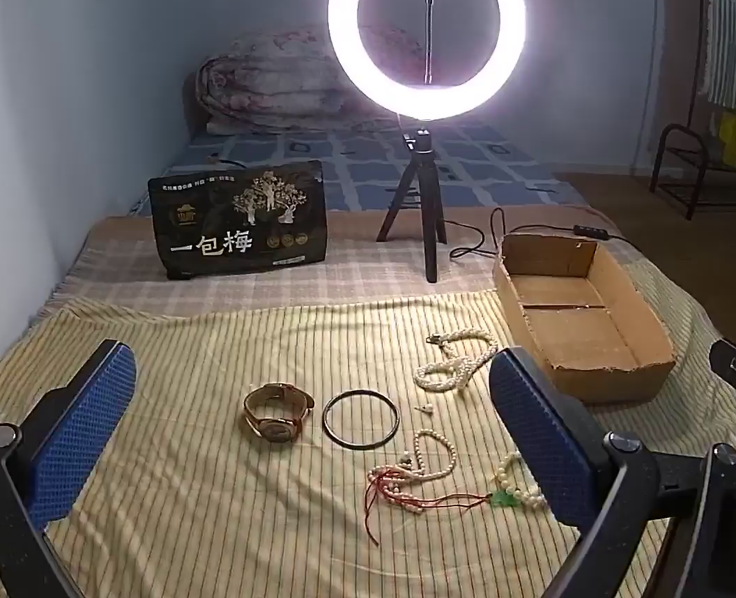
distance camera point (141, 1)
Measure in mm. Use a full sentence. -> The z-distance from the camera to point (141, 1) is 689 mm.
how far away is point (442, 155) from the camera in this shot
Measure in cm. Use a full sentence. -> The distance between the lens and point (442, 155) is 108.4 cm.
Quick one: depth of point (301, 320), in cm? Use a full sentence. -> From where the picture was taken, point (301, 320) is about 50.0 cm away.
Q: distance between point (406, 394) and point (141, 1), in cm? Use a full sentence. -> Point (141, 1) lies at a distance from point (406, 394) of about 96.2 cm.
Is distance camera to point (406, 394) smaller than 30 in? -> Yes
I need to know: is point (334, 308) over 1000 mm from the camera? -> No
